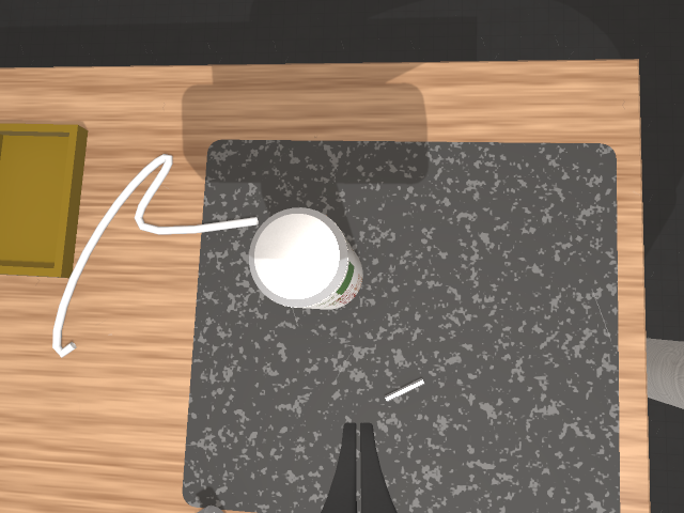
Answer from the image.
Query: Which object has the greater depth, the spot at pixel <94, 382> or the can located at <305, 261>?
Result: spot at pixel <94, 382>
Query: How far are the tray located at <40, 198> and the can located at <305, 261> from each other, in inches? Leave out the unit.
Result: 11.3
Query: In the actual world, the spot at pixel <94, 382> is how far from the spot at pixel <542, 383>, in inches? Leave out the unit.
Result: 13.5
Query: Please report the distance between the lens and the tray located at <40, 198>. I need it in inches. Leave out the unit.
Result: 17.0
